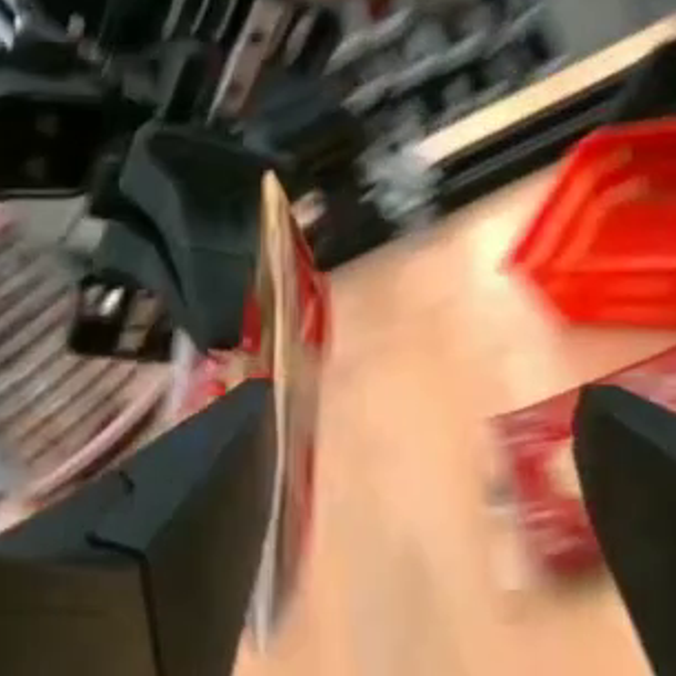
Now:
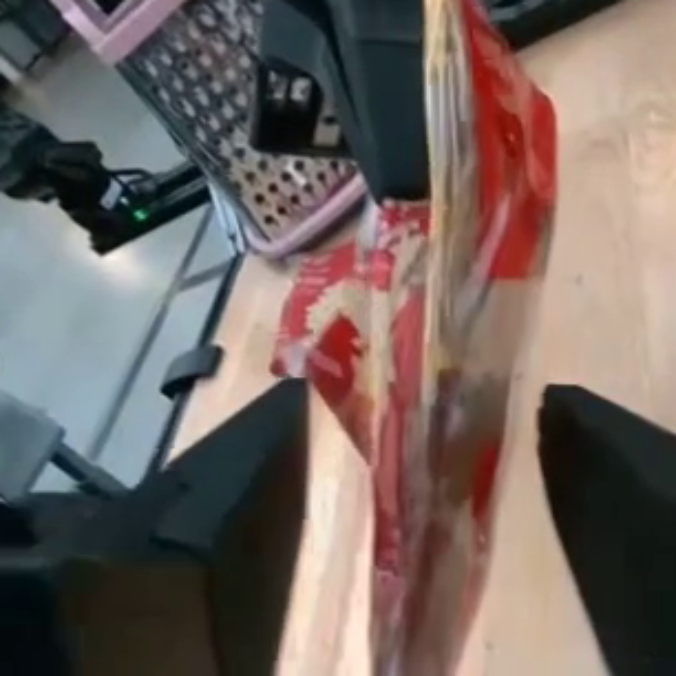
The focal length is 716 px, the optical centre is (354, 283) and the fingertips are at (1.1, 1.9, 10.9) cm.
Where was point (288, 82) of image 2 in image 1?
[99, 298]
